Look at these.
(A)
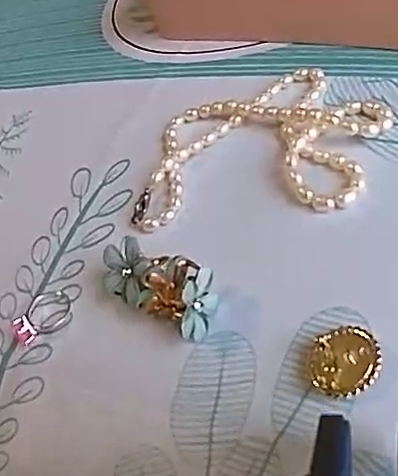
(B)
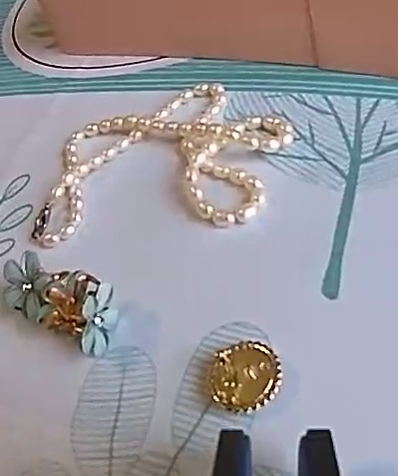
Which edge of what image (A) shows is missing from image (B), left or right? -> left
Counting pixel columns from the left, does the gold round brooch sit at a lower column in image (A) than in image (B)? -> no
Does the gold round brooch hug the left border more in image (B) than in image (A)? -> yes
